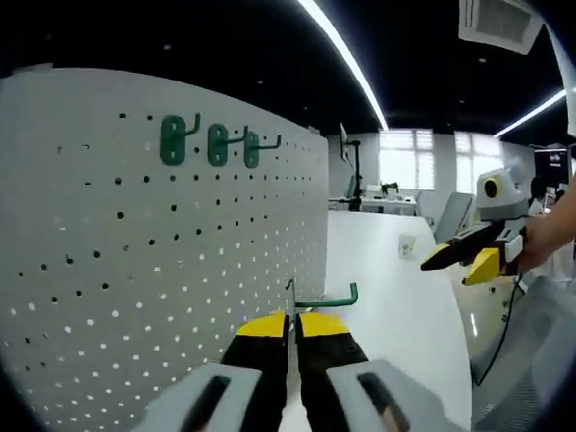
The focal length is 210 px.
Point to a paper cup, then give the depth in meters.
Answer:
(405, 244), 0.703 meters

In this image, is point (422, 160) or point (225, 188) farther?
point (422, 160)

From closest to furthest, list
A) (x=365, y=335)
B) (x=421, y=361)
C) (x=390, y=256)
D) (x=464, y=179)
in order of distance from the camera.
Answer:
(x=421, y=361), (x=365, y=335), (x=390, y=256), (x=464, y=179)

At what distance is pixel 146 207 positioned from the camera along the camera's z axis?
13.9cm

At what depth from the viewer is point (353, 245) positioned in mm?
894

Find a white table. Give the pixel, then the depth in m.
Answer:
[403,310], 0.386 m

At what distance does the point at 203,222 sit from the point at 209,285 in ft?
0.221

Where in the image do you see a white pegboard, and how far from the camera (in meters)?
(148, 241), 0.142 meters

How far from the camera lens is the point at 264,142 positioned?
10.10 inches

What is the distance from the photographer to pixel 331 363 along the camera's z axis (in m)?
0.057

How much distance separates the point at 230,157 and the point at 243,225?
3.14 inches

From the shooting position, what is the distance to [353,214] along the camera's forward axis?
179.0 centimetres

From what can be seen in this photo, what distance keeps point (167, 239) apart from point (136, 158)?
0.074m

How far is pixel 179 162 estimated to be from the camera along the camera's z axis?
160mm

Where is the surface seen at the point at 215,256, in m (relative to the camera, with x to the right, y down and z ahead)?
(-0.076, 0.043, 0.207)

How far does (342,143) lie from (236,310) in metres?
1.987

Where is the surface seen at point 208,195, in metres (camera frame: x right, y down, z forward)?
(-0.078, -0.020, 0.194)

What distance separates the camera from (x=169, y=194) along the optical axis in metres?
0.157

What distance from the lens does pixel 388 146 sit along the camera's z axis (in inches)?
198.96

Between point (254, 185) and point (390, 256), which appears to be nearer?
point (254, 185)
